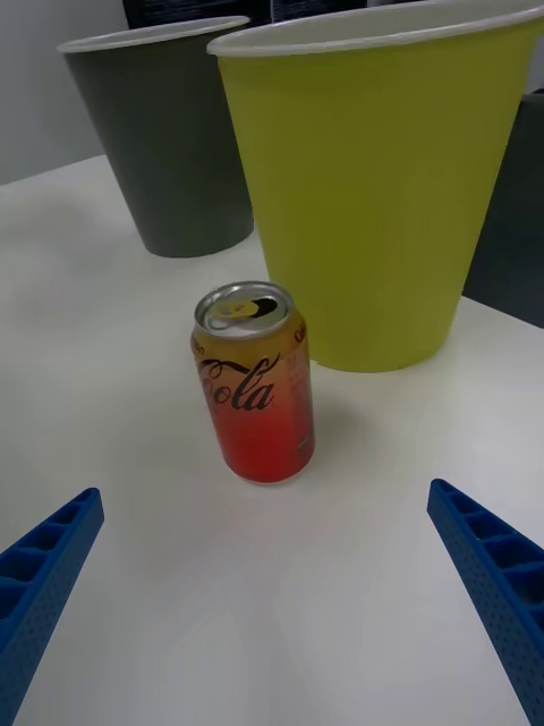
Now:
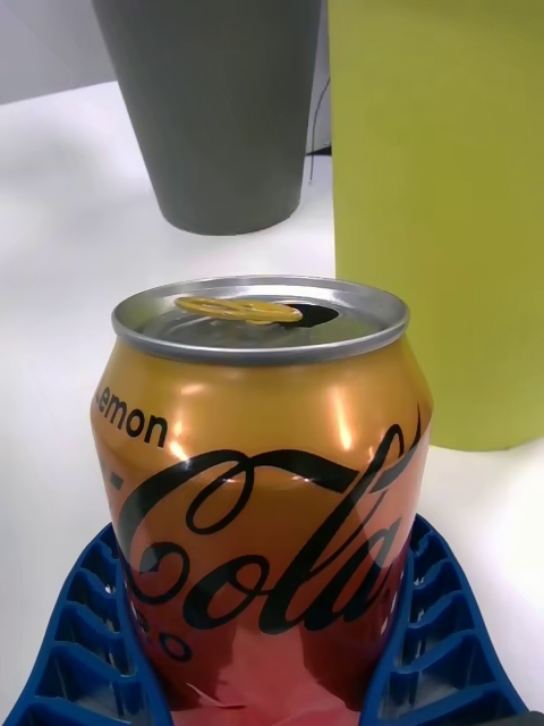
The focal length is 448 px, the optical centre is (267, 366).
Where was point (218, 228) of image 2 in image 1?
[188, 252]
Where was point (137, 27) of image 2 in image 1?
[112, 111]
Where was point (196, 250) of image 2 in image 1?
[173, 270]
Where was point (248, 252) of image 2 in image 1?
[213, 267]
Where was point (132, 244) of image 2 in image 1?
[121, 272]
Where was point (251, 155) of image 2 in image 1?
[205, 192]
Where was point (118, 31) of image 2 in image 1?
[98, 115]
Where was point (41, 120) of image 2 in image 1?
[39, 192]
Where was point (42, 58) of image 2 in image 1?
[37, 144]
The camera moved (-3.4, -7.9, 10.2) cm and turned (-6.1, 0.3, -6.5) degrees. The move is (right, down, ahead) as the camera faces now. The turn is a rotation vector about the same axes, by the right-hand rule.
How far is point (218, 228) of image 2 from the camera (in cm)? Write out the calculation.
In image 1: (188, 252)
Lens distortion: small
Without the rotation = (188, 252) rotated by (6.1, -0.3, 6.5) degrees = (199, 191)
Disparity in y = 191 - 228 = -37 px
Pixels from centre = 191 - 366 = -175 px
Depth = (focal length * move down - pixels from centre * move ahead) / disparity = (448 * (-7.9) - (-175) * 10.2) / (-37) = (-3539.2 - (-1785)) / (-37) = -1754.2 / (-37) = 47.4 cm
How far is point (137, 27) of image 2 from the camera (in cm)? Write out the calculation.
In image 1: (112, 111)
Lens distortion: too large to triangulate
Depth by eye: about 33.3 cm
